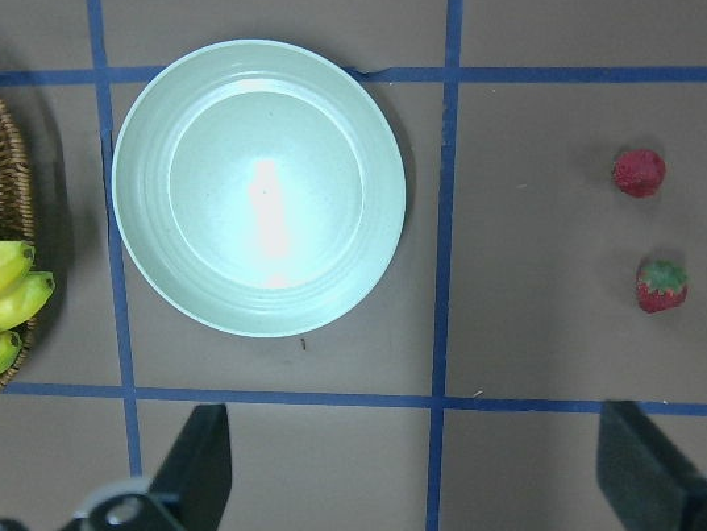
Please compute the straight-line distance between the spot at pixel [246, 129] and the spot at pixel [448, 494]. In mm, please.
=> about 315 mm
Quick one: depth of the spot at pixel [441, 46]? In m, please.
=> about 0.400 m
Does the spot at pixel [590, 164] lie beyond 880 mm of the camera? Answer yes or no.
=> no
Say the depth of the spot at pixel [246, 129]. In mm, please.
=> about 417 mm
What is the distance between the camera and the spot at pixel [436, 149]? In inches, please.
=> about 16.4 in
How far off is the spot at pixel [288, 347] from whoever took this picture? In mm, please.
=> about 460 mm
